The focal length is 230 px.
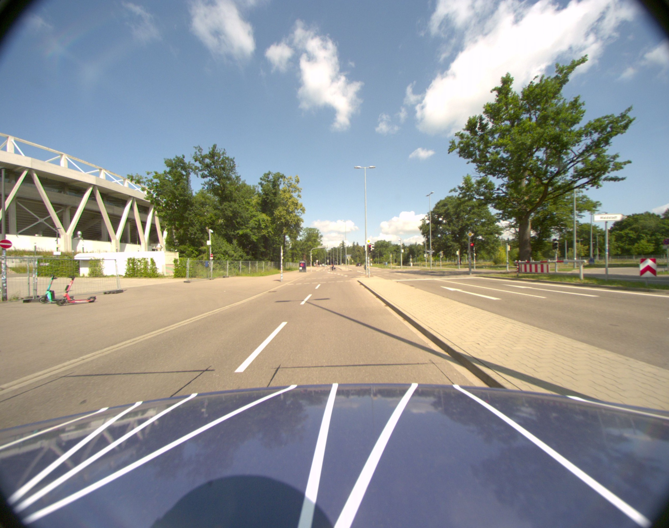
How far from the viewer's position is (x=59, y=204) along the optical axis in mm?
56966

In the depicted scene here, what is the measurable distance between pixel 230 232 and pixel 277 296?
25579mm

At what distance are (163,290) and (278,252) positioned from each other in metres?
45.0

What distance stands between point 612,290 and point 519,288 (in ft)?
10.5

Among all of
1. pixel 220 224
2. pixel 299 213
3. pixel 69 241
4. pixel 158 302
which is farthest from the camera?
pixel 69 241

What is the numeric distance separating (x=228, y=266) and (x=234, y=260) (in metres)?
4.88

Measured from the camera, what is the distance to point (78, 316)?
8.15 m

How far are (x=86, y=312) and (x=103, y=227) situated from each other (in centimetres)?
8155

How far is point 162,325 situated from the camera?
704 cm

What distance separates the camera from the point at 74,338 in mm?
5833

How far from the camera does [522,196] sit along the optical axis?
19862 millimetres

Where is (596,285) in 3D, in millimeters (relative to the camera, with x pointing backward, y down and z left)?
(-11154, 902, -12382)

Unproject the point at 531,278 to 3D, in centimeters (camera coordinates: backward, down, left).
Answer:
(-1530, 80, -1275)

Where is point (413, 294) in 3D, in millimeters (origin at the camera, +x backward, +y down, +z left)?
(-10946, 1274, -3602)

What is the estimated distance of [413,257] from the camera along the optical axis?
7958cm

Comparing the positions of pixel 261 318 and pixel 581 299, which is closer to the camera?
pixel 261 318

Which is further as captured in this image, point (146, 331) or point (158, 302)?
point (158, 302)

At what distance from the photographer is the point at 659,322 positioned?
550 centimetres

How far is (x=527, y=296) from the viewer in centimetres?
992

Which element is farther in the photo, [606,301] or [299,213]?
[299,213]

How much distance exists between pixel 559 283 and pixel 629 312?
7.14 m

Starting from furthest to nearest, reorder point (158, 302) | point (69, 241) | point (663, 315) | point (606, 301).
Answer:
point (69, 241)
point (158, 302)
point (606, 301)
point (663, 315)

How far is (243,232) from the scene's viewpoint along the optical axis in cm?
3486
